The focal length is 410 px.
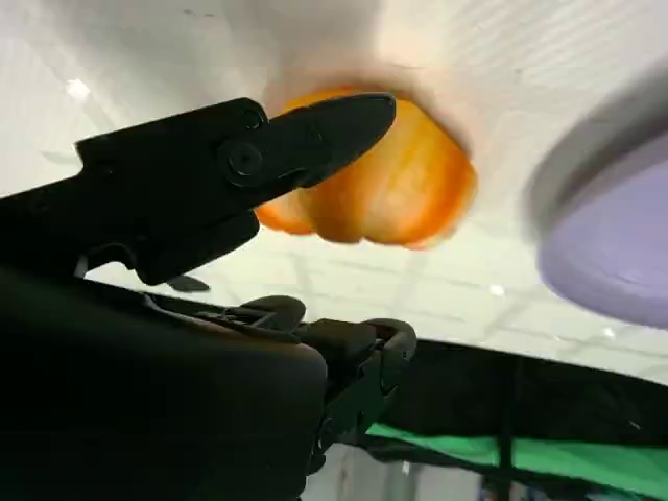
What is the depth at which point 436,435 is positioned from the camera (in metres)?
0.699

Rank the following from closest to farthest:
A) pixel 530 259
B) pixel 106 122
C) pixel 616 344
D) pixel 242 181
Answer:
1. pixel 242 181
2. pixel 106 122
3. pixel 530 259
4. pixel 616 344

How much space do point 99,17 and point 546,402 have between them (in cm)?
80.1

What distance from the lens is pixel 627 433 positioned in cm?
68.4

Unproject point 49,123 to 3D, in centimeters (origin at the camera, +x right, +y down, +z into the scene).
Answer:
(-15.4, -7.1, 21.9)

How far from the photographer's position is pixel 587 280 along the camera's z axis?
220 mm

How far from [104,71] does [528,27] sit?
0.166 metres

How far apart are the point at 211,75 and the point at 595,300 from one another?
0.226 m

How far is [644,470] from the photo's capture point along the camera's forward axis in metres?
0.685

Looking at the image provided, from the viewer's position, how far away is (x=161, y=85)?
0.575 ft

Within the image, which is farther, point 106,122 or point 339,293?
point 339,293

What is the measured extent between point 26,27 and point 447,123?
0.170m

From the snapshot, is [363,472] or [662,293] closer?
[662,293]

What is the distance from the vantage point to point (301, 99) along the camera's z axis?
0.165 m

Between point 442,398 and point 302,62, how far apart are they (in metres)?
0.688

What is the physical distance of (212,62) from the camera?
0.158 meters

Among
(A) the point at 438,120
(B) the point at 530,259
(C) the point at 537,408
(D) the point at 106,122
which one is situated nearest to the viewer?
(A) the point at 438,120

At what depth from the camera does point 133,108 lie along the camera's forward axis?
19.3 cm

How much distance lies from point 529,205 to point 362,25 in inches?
4.72

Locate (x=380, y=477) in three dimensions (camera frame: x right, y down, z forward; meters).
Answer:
(0.170, 0.823, 1.495)

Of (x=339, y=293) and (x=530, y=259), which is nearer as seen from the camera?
(x=530, y=259)

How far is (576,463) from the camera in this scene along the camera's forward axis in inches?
27.62

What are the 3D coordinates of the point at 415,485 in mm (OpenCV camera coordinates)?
(299, 851, 1488)
